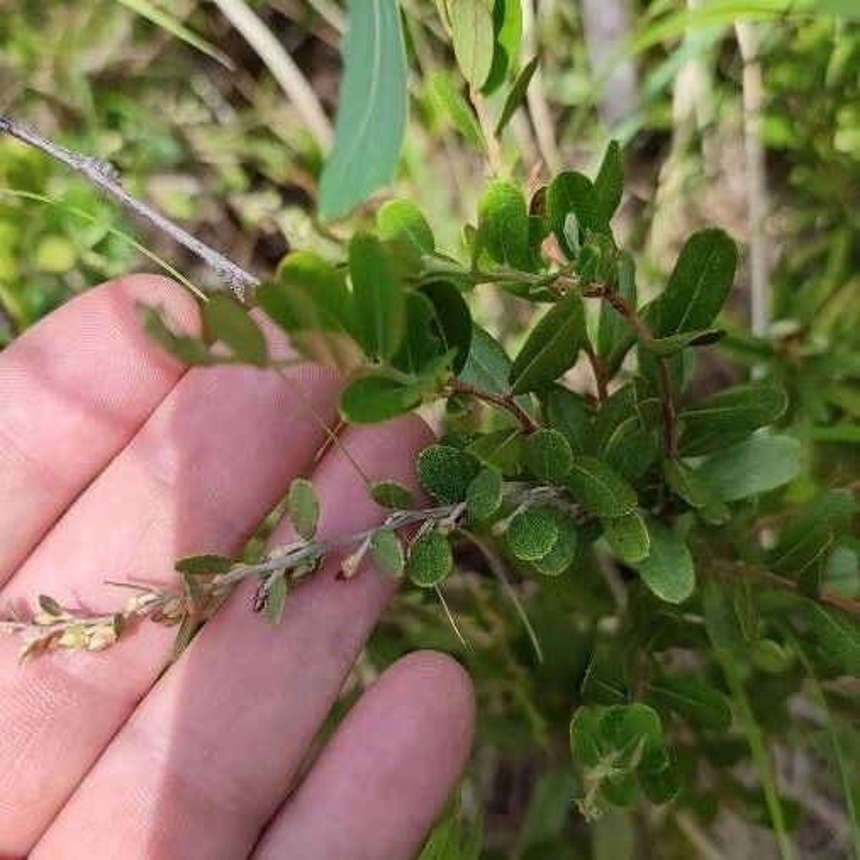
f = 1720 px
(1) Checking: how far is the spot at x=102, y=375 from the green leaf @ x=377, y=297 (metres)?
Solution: It's about 0.11 m.
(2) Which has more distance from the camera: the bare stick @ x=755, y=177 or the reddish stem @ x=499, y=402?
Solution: The bare stick is further away.
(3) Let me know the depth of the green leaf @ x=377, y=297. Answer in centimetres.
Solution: I'd say 18 cm.
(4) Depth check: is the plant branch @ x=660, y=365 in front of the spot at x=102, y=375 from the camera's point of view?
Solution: Yes.
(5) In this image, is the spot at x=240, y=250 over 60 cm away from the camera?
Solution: No.
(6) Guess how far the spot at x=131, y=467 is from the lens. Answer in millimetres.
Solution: That's 290 mm.
